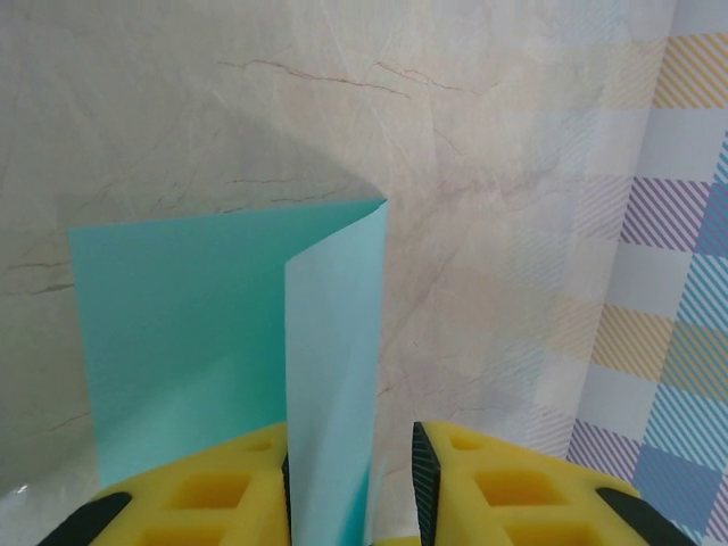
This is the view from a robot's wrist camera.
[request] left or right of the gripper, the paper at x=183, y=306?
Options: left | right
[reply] left
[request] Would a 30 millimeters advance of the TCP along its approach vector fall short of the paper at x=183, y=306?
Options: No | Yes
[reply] No
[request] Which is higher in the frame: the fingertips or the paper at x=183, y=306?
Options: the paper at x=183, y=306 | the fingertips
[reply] the paper at x=183, y=306
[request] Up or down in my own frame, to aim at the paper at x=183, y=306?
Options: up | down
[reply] up
